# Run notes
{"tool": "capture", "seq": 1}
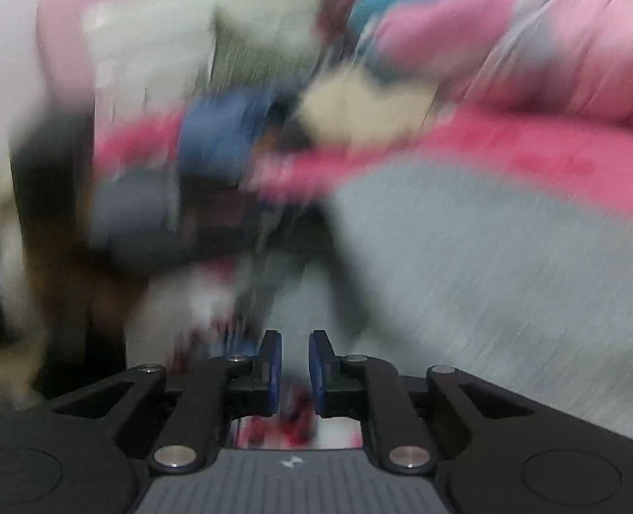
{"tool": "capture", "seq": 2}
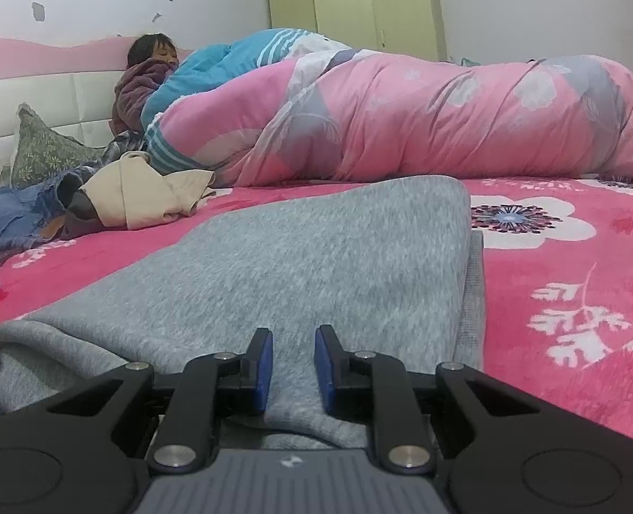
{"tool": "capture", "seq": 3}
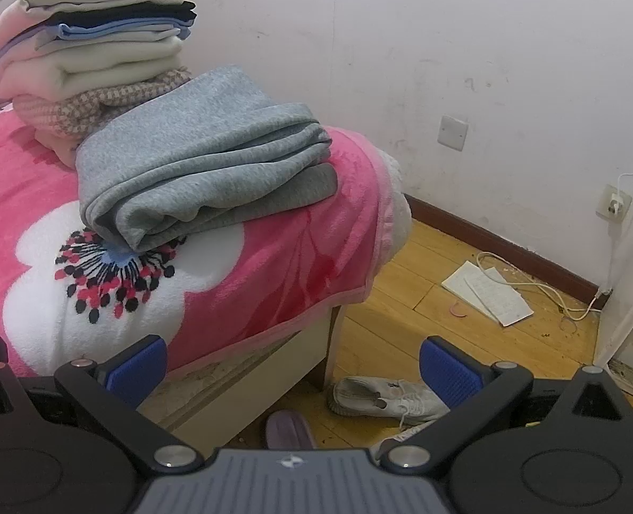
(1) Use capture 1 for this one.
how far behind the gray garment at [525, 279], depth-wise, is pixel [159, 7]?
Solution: 0.742 m.
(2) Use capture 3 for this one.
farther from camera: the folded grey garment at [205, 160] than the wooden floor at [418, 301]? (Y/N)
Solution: N.
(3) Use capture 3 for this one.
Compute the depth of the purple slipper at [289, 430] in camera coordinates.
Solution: 0.674 m.
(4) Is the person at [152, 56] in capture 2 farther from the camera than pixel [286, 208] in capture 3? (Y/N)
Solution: Y.
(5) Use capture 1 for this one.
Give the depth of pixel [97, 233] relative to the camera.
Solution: 0.192 m.
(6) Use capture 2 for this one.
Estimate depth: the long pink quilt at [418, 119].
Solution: 0.663 m.
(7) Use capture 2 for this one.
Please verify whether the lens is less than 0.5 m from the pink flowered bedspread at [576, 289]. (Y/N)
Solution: Y.
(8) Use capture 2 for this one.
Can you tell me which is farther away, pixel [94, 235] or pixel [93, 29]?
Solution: Pixel [93, 29].
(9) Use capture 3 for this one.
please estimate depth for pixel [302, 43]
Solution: 1.210 m.
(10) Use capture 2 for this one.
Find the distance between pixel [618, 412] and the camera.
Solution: 0.133 m.
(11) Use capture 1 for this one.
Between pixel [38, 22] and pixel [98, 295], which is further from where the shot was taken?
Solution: Pixel [38, 22].
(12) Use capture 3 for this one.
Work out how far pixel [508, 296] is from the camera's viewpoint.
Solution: 1.002 m.
